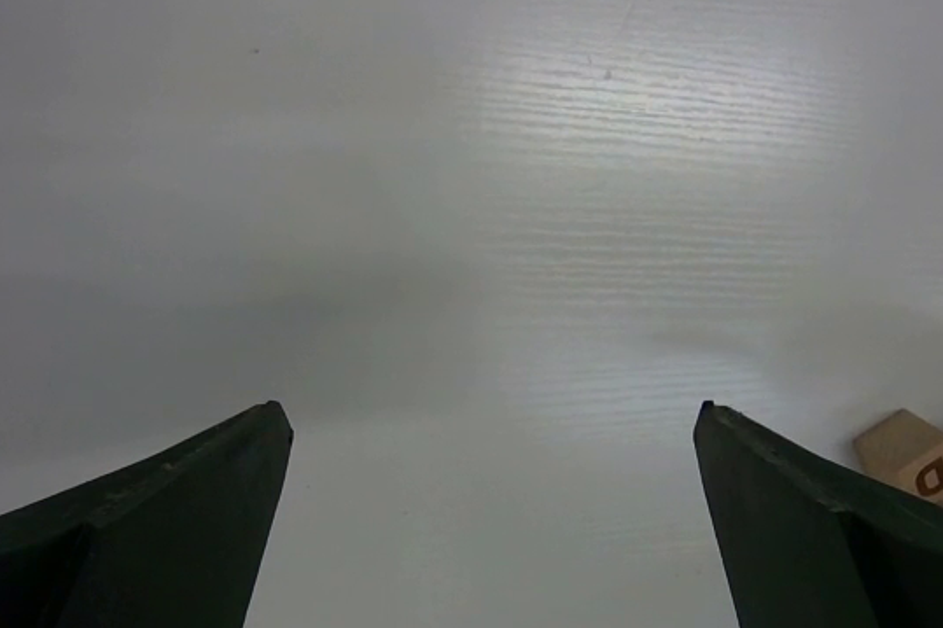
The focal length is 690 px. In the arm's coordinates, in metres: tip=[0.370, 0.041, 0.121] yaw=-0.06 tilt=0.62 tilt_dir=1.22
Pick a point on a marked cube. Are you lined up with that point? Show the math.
Marked cube: at (907, 452)
Where the gripper would land if lowered vertically: (438, 301)
Offset right in the picture ≈ 0.204 m
Offset up in the picture ≈ -0.077 m
Picture right, in the arm's axes = (cos(yaw), sin(yaw)) = (cos(-0.06), sin(-0.06)) = (0.998, -0.060)
Picture up, in the arm's axes = (-sin(yaw), cos(yaw)) = (0.060, 0.998)
Move = offset right × picture right + offset up × picture up = 0.204 × (0.998, -0.060) + (-0.077) × (0.060, 0.998) = (0.199, -0.089) m
Target = tip + move = (0.370, 0.041) + (0.199, -0.089) = (0.569, -0.048) m
Distance to move = √(0.199² + (-0.089)²) = 0.218 m
Lined up (within 0.02 m)? 0.218 ≥ 0.02, so no
